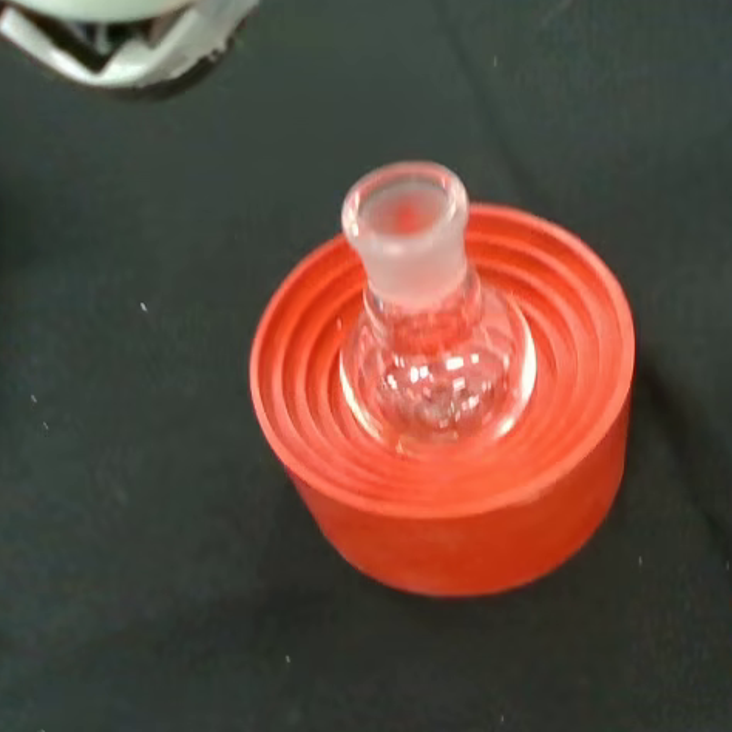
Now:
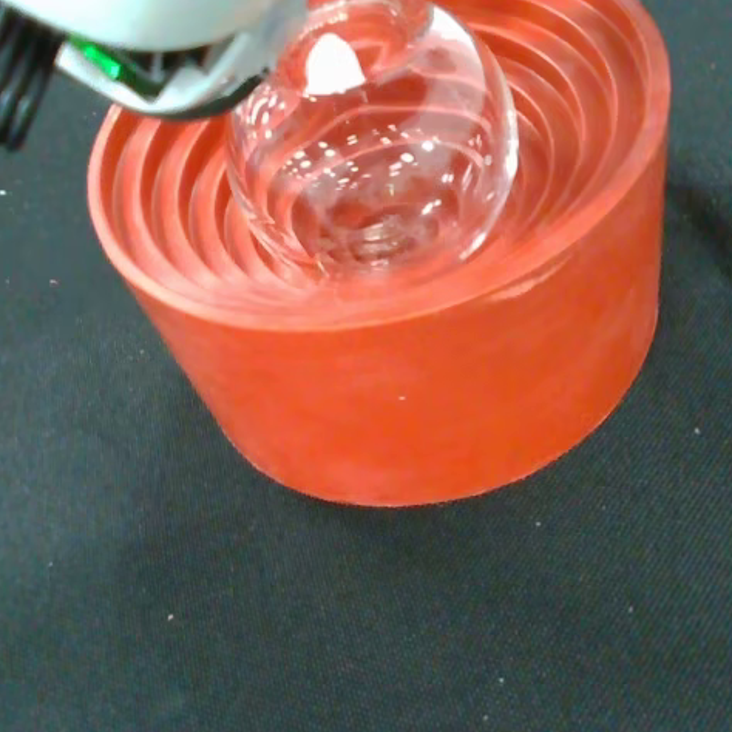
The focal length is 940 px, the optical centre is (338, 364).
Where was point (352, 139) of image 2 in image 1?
[428, 371]
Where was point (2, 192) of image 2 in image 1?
[142, 306]
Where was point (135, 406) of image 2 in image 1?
[255, 500]
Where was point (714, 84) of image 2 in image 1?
[680, 280]
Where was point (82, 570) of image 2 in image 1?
[226, 621]
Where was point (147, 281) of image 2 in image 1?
[296, 463]
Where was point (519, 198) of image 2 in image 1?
[534, 405]
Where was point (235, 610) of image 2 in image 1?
[331, 659]
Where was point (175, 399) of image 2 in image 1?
[284, 497]
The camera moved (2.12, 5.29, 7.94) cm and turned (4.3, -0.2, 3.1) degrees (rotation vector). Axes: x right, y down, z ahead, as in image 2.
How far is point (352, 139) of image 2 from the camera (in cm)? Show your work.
In image 1: (428, 371)
Lens distortion: small
With the camera's turn undone = (428, 371) rotated by (-4.3, 0.2, -3.1) degrees = (434, 437)
Shift in y = 437 - 139 = 298 px
Pixels from centre = 437 - 364 = 73 px
Depth = (focal length · move down - pixels from centre · move ahead) / shift = (940 · 5.29 - 73 · 7.94) / 298 = (4972.6 - 579.62) / 298 = 4392.98 / 298 = 14.7 cm
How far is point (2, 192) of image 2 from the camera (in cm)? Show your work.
In image 1: (142, 306)
Lens distortion: small
With the camera's turn undone = (142, 306) rotated by (-4.3, 0.2, -3.1) degrees = (145, 387)
Shift in y = 387 - 192 = 195 px
Pixels from centre = 387 - 364 = 23 px
Depth = (focal length · move down - pixels from centre · move ahead) / shift = (940 · 5.29 - 23 · 7.94) / 195 = (4972.6 - 182.62) / 195 = 4789.98 / 195 = 24.6 cm
